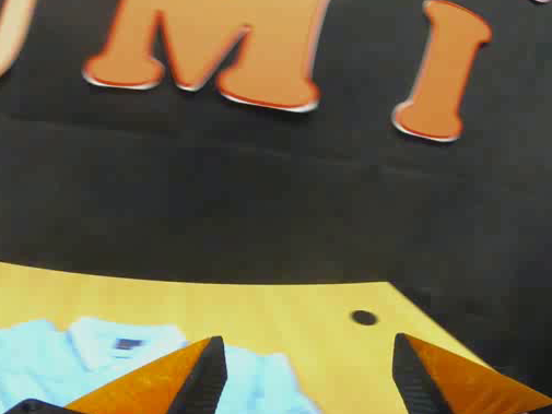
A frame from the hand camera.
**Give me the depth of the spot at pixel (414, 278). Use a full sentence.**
The estimated depth of the spot at pixel (414, 278) from the camera is 666mm.

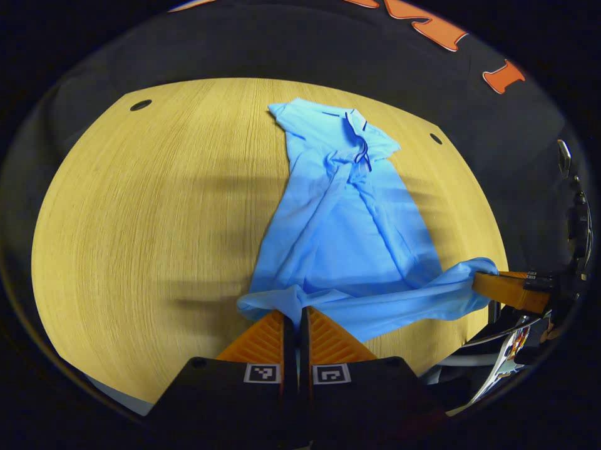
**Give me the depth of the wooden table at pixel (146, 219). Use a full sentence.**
The estimated depth of the wooden table at pixel (146, 219) from the camera is 173mm.

